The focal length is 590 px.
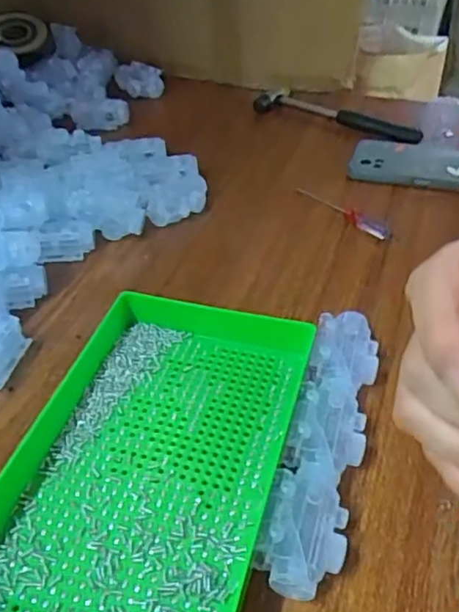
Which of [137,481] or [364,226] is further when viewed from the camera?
[364,226]

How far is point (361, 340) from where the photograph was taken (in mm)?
414

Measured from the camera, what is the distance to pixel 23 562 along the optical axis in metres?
0.30

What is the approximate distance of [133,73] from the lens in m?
0.78

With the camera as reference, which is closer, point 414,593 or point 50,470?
point 414,593

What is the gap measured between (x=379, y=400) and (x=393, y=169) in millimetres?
317

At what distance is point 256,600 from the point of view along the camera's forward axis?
300 mm

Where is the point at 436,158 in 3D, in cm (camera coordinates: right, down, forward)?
(21.6, -15.3, 63.6)

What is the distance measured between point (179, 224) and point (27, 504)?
313mm

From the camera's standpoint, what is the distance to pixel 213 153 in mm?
668

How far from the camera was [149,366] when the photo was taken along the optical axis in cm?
41.2

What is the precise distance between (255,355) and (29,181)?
27.6 cm

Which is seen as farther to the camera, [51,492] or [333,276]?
[333,276]

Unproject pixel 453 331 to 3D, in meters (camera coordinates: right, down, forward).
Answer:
(0.067, 0.008, 0.179)

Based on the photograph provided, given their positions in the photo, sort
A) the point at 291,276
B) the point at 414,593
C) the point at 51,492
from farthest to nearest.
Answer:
the point at 291,276
the point at 51,492
the point at 414,593

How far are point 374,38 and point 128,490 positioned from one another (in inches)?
29.20

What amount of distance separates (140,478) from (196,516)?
0.140ft

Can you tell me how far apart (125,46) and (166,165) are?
19.51 inches

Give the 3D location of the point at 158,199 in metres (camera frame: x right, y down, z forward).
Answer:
(-0.068, -0.099, 0.560)

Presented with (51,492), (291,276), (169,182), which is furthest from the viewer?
(169,182)

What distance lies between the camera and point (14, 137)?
656 millimetres

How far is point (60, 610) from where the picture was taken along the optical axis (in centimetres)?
28.3

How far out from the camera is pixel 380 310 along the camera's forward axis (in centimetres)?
47.7
